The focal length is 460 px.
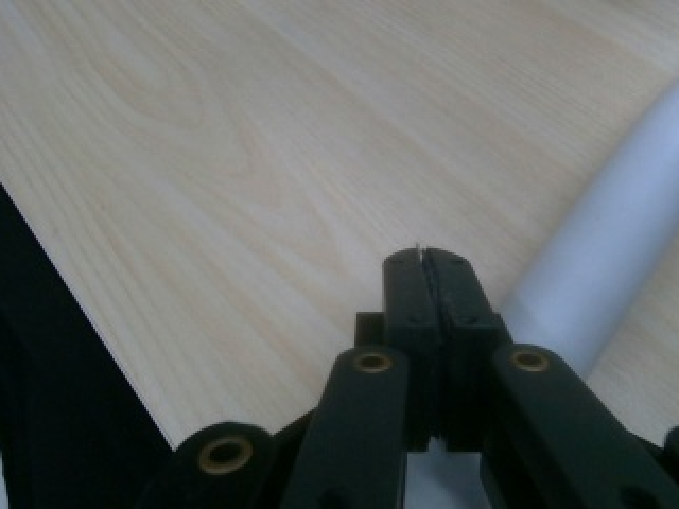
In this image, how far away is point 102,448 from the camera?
12.7 cm

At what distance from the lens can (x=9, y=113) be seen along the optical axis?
18.1 cm

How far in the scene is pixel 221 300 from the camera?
0.14 metres

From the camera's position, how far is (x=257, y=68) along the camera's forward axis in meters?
0.17

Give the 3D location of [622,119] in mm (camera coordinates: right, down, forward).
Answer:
(92, -44, 142)

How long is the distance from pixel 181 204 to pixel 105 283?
33mm

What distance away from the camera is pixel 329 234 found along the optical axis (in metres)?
0.14

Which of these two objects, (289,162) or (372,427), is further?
(289,162)

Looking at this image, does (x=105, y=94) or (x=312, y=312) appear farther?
(x=105, y=94)

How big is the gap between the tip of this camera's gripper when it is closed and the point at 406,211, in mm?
35

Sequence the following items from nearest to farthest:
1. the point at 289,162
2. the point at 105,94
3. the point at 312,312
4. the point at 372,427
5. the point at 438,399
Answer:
the point at 372,427, the point at 438,399, the point at 312,312, the point at 289,162, the point at 105,94

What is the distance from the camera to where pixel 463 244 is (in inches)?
5.20

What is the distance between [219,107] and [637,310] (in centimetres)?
14.9

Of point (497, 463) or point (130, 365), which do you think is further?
point (130, 365)

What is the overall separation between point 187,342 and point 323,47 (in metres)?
0.12

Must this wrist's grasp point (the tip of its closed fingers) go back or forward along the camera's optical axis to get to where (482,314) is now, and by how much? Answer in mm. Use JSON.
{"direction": "back", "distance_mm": 34}

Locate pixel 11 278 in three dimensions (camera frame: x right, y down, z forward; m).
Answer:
(-0.102, 0.008, 0.153)

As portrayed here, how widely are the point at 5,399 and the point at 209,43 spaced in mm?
139

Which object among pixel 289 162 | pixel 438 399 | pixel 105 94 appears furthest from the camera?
pixel 105 94

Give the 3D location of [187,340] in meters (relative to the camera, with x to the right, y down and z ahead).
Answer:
(-0.042, 0.024, 0.133)

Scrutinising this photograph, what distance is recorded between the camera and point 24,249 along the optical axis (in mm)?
157

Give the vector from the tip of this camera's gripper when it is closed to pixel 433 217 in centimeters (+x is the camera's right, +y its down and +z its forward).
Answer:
(1.0, -1.8, 2.6)

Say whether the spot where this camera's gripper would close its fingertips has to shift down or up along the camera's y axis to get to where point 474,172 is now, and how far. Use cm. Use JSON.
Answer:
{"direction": "up", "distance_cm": 3.2}

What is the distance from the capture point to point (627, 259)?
0.12m

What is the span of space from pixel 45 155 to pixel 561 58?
18.4cm

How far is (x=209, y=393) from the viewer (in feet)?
0.41

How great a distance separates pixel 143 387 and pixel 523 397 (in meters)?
0.10
